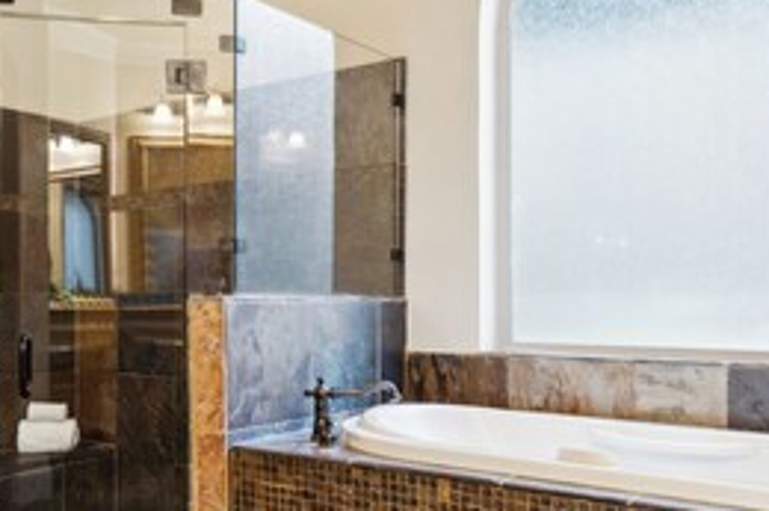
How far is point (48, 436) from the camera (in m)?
2.811
